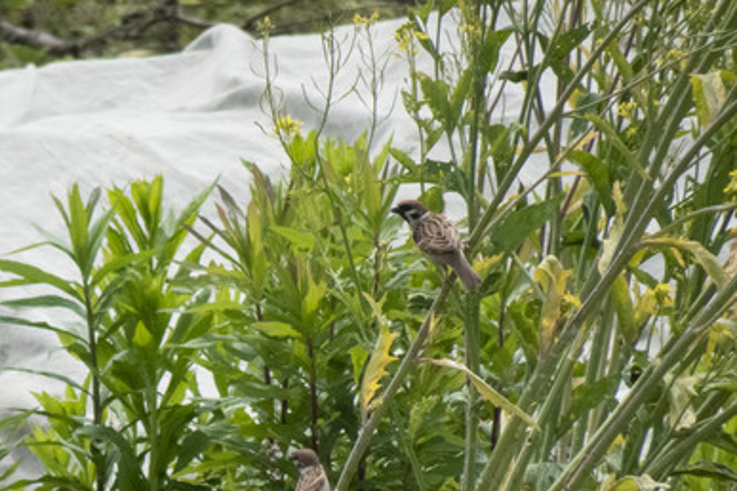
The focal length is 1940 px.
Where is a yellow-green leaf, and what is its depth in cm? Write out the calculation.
Position in the image: (488, 392)
Edge pixels: (427, 360), (537, 427)
Apparent span = sqrt((537 - 427)**2 + (427 - 360)**2) = 129 px
Physical span ~ 12.9 cm
Distance = focal length * physical span / apparent span = 1940 * 12.9 / 129 = 194.0 cm
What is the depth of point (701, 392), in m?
2.083
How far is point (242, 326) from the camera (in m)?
2.888
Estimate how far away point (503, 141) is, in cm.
219.3
